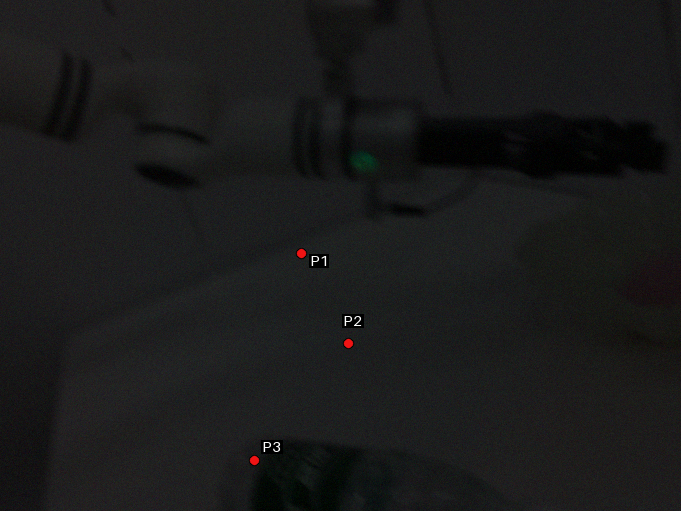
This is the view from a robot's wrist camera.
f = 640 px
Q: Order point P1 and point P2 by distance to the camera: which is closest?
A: point P2
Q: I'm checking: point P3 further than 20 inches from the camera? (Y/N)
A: N
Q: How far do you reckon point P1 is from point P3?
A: 20.7 inches
